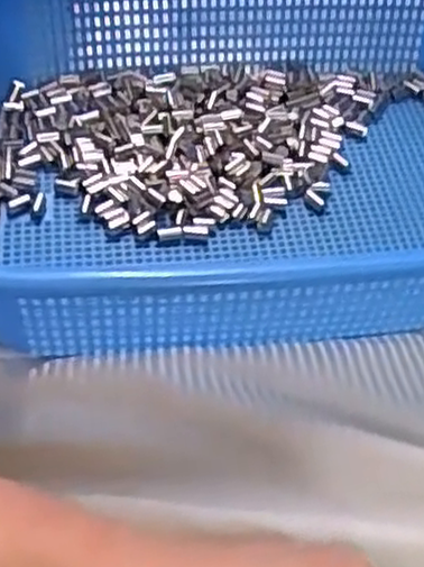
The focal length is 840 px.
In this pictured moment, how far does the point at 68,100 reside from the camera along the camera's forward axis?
422 mm

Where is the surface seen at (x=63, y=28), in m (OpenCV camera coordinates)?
(-0.073, -0.126, 0.415)

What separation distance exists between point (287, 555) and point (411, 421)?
0.099m

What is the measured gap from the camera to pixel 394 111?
0.438 m

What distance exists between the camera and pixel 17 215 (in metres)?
0.378

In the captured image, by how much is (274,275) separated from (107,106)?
0.177 metres

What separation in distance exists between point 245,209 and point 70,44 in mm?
127

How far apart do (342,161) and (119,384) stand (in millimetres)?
163

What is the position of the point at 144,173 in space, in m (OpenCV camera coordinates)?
(-0.031, -0.051, 0.391)

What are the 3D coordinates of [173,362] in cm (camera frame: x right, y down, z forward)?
(-1.5, 3.0, 32.6)

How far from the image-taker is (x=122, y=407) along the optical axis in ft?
1.052

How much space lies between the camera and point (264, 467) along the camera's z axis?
0.309 metres

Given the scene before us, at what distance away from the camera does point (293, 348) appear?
334 mm

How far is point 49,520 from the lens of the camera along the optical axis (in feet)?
0.801

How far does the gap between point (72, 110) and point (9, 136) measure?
3.4cm

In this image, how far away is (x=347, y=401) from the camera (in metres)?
0.322

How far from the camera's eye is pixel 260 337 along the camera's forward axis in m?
0.333

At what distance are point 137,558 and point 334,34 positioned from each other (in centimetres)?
30.3
